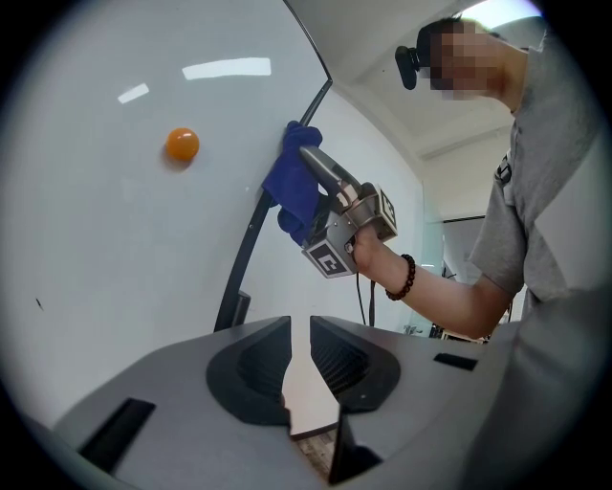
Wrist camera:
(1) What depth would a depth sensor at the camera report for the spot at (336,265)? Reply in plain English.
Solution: The estimated depth of the spot at (336,265) from the camera is 184 mm.
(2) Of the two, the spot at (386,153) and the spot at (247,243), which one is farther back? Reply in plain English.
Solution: Comparing how far the spot at (386,153) and the spot at (247,243) are from the camera, the farther is the spot at (386,153).
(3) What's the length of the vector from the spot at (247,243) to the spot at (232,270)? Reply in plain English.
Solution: The segment joining the spot at (247,243) and the spot at (232,270) has a length of 38 mm.
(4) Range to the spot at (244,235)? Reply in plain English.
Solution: The camera sees the spot at (244,235) at a depth of 172 mm.
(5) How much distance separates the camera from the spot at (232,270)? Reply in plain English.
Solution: From the viewpoint of this photo, the spot at (232,270) is 164 mm away.
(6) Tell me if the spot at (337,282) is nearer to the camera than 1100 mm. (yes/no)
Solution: Yes.
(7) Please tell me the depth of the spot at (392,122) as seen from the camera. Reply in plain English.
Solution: The camera is separated from the spot at (392,122) by 1402 mm.
